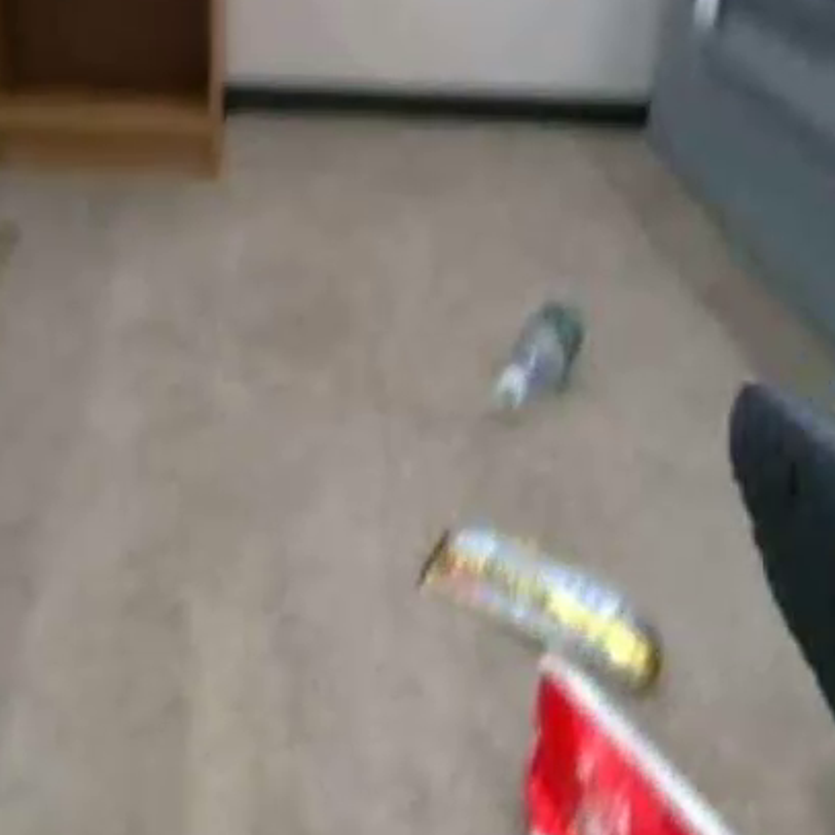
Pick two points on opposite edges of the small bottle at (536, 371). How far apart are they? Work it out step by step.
Physical size ≈ 11.8 cm
Endpoints: (518, 408), (568, 307)
Apparent size = √((568 - 518)² + (408 - 307)²) = 113 px
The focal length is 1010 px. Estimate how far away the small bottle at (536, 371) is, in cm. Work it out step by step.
Distance from the camera = focal length × physical size / apparent size = 1010 × 11.8 / 113 = 105.5 cm
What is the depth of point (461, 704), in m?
0.776
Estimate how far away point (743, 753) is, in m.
0.747
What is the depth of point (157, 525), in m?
0.933
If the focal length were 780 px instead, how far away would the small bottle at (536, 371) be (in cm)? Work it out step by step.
Distance from the camera = focal length × physical size / apparent size = 780 × 11.8 / 113 = 81.5 cm
